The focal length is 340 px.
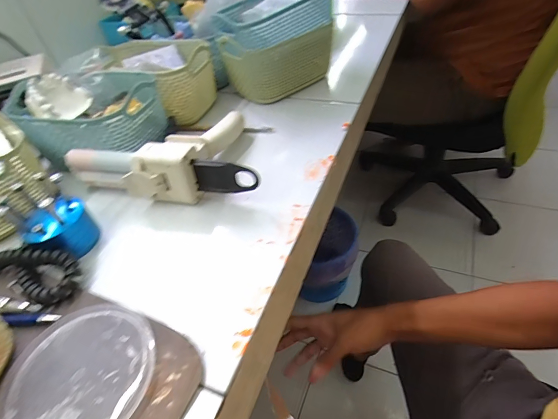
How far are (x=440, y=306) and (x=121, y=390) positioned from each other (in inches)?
15.03

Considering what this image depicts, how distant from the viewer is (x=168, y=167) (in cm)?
33.4

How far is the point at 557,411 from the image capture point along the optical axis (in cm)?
33.4

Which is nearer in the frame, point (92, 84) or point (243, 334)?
point (243, 334)

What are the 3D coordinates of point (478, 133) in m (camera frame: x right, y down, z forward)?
(0.627, -0.241, 1.067)

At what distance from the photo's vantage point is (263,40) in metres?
0.436

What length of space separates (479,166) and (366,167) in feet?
1.453

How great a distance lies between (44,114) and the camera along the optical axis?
399 millimetres

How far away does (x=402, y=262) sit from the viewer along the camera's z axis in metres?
0.676

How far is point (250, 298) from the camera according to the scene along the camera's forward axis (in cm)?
27.8

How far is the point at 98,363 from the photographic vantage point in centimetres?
24.5

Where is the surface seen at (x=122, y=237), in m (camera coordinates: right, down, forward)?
(-0.159, 0.028, 0.344)

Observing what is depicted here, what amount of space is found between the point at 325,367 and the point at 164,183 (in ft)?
0.968

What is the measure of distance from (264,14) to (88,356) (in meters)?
0.467

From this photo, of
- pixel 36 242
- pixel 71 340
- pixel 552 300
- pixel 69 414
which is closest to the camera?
pixel 69 414

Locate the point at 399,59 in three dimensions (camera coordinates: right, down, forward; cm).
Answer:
(31.4, -39.1, 87.9)

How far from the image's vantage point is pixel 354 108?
0.478m

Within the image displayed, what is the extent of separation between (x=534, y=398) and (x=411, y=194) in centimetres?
99.0

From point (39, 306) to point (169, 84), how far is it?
286 millimetres

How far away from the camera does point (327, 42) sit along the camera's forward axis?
1.698 ft

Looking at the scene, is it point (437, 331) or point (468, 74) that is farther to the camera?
point (468, 74)

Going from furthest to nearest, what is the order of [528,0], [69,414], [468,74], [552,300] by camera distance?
1. [468,74]
2. [528,0]
3. [552,300]
4. [69,414]
